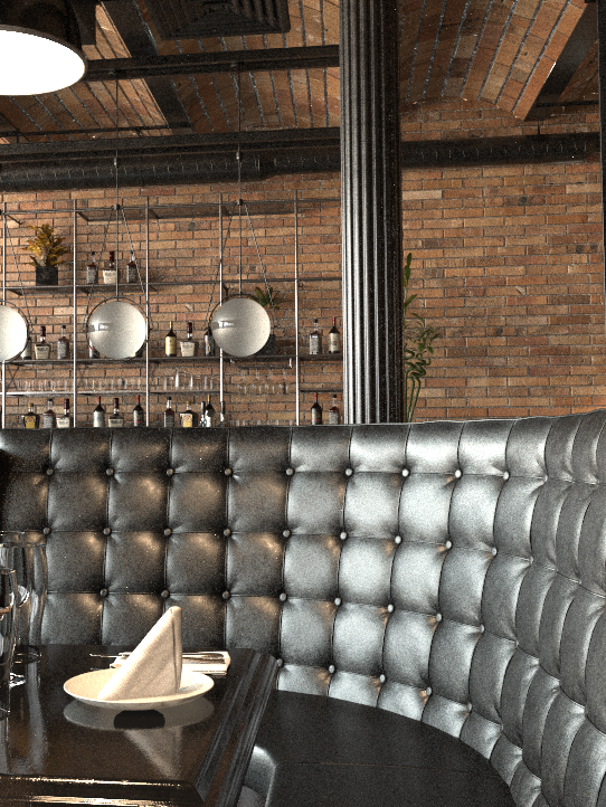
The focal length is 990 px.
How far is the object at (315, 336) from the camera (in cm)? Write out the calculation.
Endpoints: (315, 318), (315, 355)
Real size ≈ 27.5 cm
Apparent size = 355 − 318 = 37 px
Distance from the camera = focal length × real size / apparent size = 990 × 27.5 / 37 = 735.8 cm
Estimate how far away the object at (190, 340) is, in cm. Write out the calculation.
Endpoints: (189, 321), (187, 357)
Real size ≈ 28.2 cm
Apparent size = √((189 − 187)² + (357 − 321)²) = 36 px
Distance from the camera = focal length × real size / apparent size = 990 × 28.2 / 36 = 775.5 cm
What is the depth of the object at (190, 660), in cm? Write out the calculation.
Endpoints: (91, 656), (230, 656)
Real size ≈ 24.7 cm
Apparent size = 230 − 91 = 139 px
Distance from the camera = focal length × real size / apparent size = 990 × 24.7 / 139 = 175.9 cm
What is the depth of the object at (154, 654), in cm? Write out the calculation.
Endpoints: (65, 691), (181, 608)
Real size ≈ 22.2 cm
Apparent size = √((181 − 65)² + (691 − 608)²) = 143 px
Distance from the camera = focal length × real size / apparent size = 990 × 22.2 / 143 = 153.7 cm
